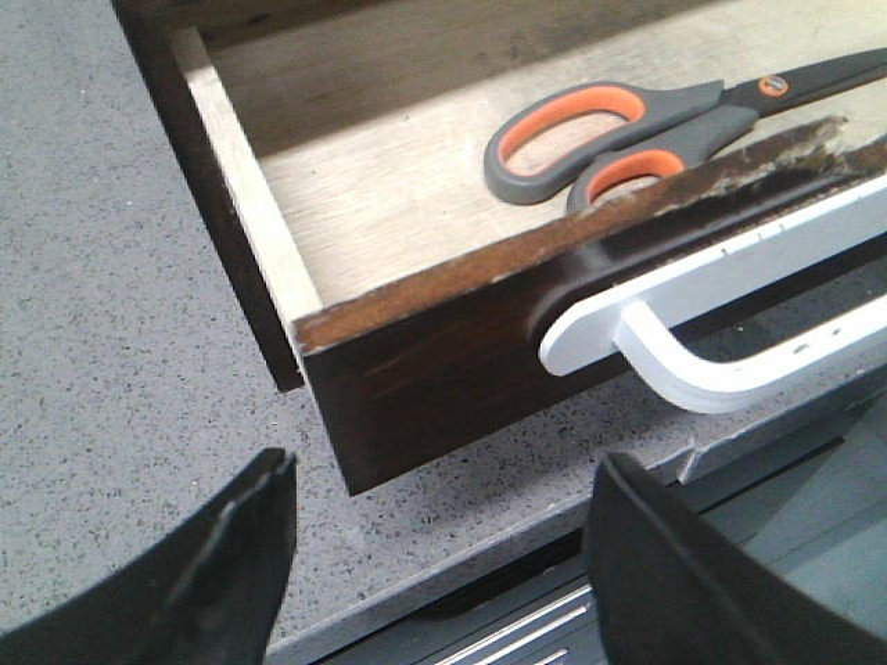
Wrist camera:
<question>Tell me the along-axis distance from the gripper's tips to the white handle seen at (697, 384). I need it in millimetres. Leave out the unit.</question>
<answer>39</answer>
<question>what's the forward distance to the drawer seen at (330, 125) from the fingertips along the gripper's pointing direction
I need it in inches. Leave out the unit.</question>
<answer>7.6</answer>
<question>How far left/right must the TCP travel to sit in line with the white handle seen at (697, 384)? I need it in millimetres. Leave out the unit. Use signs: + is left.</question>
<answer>-58</answer>
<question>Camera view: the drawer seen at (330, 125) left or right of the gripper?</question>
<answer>left</answer>
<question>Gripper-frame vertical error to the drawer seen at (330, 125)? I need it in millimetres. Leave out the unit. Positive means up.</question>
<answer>42</answer>
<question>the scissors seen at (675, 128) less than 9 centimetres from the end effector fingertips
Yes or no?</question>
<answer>No</answer>
